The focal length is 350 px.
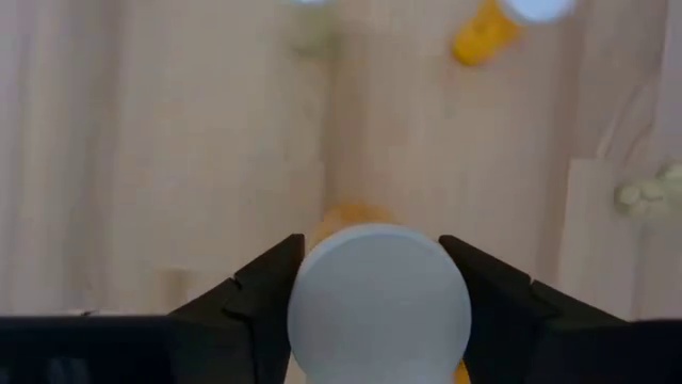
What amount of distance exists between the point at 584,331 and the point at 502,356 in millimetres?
24

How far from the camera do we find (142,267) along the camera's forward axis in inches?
7.30

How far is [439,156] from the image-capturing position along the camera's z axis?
0.20 metres

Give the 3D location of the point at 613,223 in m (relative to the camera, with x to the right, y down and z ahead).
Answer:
(0.161, 0.017, 0.204)

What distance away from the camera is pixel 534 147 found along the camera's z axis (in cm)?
19.8

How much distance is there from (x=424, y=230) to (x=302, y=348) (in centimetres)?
13.5

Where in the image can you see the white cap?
(379, 299)

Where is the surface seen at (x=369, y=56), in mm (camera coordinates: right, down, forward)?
(14, -76, 189)

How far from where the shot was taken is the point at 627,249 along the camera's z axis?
0.674ft

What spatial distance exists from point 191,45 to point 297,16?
2.32 inches

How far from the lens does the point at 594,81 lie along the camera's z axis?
7.82 inches

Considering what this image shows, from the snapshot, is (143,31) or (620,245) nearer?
(143,31)

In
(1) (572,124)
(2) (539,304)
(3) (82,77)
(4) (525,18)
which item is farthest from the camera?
(1) (572,124)

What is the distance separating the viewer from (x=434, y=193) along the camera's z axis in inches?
7.70

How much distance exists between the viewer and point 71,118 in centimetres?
17.9

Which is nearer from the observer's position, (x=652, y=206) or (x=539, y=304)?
(x=539, y=304)

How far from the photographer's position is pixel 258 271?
3.11 inches

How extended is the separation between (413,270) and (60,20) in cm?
21.9
